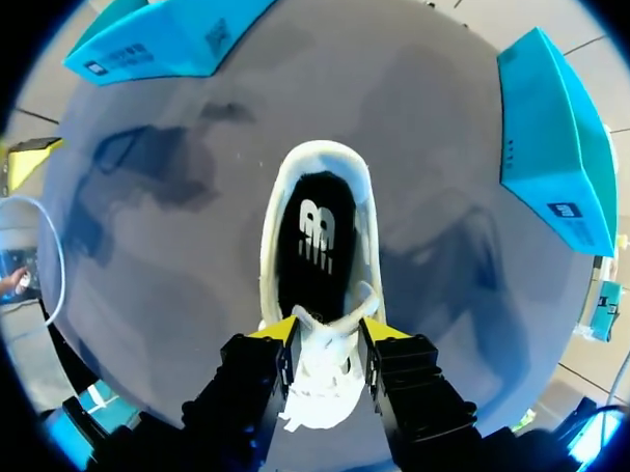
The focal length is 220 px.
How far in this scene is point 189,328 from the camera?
0.224 m

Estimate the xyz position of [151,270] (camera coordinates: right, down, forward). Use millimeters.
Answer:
(-209, 42, 218)

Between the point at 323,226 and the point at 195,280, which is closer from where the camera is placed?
the point at 323,226

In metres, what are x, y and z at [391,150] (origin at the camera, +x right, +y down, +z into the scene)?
(0.081, -0.092, 0.212)

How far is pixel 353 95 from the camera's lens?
0.678 ft

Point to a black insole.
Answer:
[316,232]

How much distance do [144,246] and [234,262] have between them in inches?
5.22

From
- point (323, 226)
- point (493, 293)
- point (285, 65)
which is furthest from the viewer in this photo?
point (493, 293)

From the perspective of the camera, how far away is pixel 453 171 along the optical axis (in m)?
0.214

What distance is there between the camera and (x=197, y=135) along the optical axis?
0.680 ft

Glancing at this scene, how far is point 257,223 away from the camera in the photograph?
8.51 inches

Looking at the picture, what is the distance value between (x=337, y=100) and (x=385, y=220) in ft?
0.470

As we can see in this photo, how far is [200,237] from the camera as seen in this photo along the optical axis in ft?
0.710

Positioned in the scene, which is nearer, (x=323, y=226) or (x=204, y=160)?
(x=323, y=226)

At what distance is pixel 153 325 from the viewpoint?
8.80 inches

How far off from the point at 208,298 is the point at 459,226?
0.305m

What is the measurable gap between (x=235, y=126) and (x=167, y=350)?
1.002 ft

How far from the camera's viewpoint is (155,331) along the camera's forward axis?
0.224 metres
